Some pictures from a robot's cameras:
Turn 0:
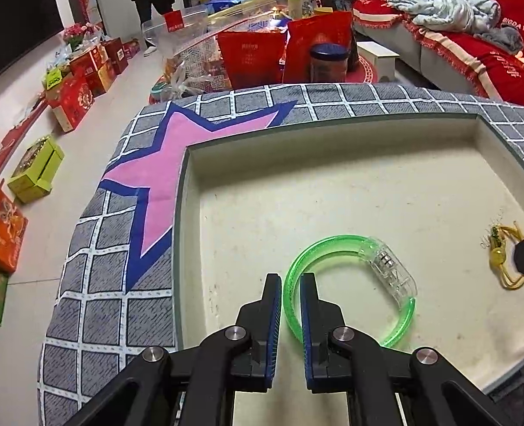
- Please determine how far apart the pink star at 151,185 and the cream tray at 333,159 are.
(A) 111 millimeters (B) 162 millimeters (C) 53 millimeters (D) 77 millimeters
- (B) 162 millimeters
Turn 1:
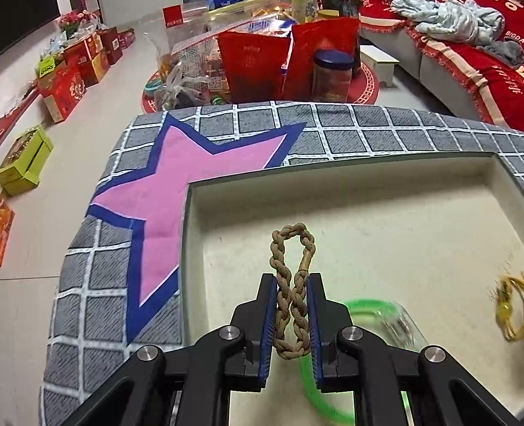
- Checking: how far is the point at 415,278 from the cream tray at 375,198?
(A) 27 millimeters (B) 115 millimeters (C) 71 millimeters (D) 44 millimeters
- (C) 71 millimeters
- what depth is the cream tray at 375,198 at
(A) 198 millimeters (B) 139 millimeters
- (A) 198 millimeters
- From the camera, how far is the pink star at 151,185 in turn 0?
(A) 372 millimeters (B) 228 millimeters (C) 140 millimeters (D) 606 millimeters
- (B) 228 millimeters
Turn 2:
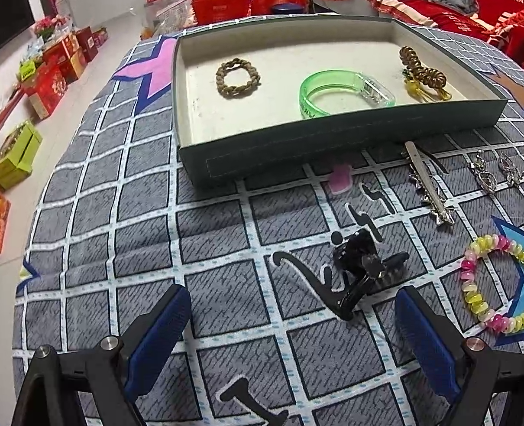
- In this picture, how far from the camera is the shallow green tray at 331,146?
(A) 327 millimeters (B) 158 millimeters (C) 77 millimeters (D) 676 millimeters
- (B) 158 millimeters
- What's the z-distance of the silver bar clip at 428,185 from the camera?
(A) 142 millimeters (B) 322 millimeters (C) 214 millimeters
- (A) 142 millimeters
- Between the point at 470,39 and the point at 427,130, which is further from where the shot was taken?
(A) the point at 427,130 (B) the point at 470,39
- (B) the point at 470,39
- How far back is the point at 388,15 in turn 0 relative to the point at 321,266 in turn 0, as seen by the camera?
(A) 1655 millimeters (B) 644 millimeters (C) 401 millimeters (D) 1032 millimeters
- (D) 1032 millimeters
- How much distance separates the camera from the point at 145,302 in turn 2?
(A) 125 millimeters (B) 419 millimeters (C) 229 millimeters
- (A) 125 millimeters
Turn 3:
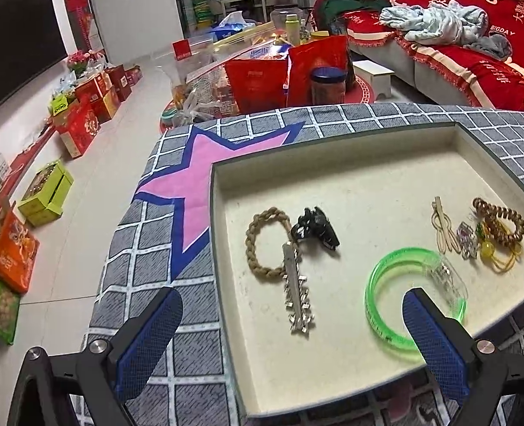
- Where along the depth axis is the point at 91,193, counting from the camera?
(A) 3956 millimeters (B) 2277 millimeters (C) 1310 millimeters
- (C) 1310 millimeters
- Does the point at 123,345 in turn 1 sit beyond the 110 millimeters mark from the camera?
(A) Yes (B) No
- (A) Yes
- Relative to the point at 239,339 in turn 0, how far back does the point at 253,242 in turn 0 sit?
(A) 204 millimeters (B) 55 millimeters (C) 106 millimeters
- (C) 106 millimeters
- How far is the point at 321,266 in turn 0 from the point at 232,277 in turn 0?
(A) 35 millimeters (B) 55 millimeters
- (B) 55 millimeters
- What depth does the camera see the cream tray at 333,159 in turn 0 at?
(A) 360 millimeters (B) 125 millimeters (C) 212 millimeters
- (C) 212 millimeters
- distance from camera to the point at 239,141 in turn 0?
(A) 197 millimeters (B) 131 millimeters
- (A) 197 millimeters
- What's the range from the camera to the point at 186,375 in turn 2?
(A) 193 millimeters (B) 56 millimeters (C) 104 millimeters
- (C) 104 millimeters
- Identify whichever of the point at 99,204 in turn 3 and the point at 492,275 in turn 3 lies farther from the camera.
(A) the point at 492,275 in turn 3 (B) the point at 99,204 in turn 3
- (B) the point at 99,204 in turn 3
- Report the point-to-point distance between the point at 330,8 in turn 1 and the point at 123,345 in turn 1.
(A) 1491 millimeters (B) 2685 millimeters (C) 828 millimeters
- (B) 2685 millimeters
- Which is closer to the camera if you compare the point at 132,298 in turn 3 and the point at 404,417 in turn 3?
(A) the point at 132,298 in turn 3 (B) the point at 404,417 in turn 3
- (B) the point at 404,417 in turn 3
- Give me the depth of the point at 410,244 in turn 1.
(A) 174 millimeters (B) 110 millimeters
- (A) 174 millimeters
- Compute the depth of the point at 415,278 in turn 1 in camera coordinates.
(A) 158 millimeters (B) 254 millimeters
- (A) 158 millimeters
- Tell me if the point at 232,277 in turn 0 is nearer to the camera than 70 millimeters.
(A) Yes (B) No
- (B) No
